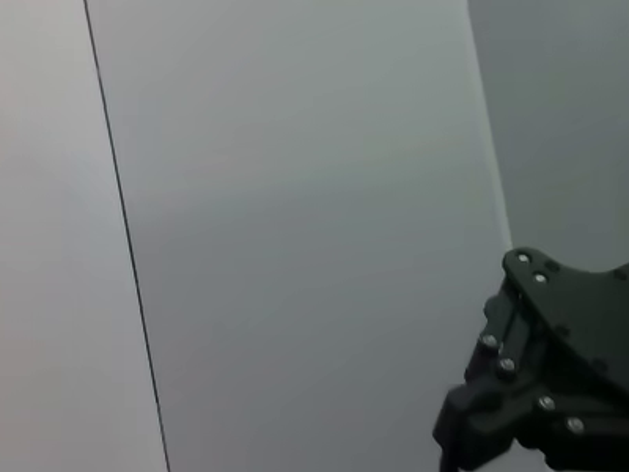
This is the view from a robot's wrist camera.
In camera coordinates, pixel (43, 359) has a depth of 84 centimeters.
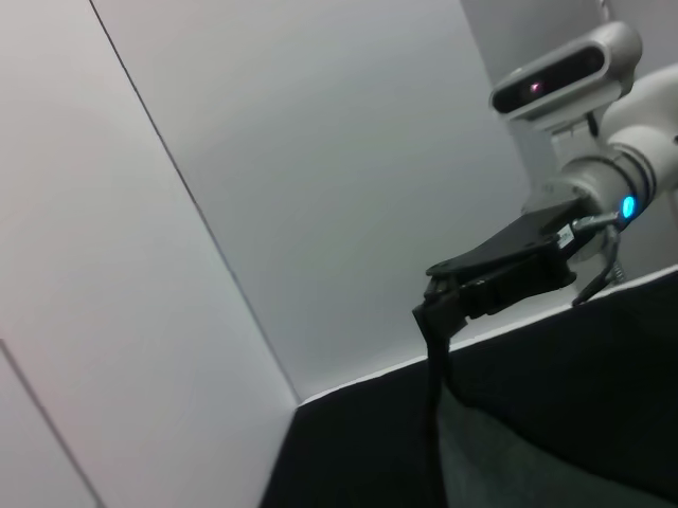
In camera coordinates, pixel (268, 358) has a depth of 80 centimeters.
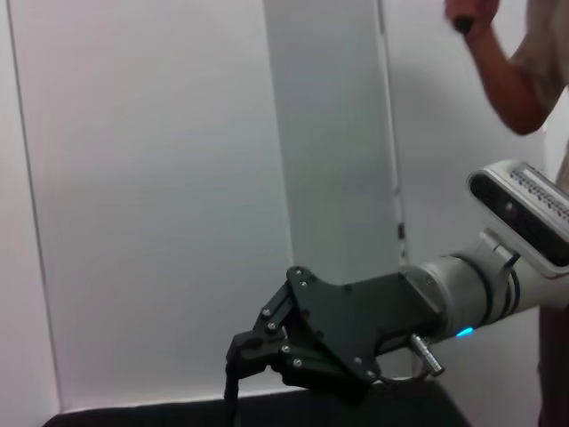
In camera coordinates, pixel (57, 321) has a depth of 81 centimeters.
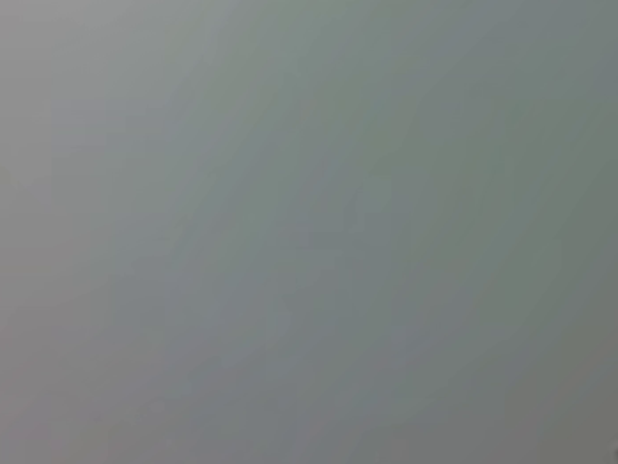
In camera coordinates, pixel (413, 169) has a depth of 46 centimeters.
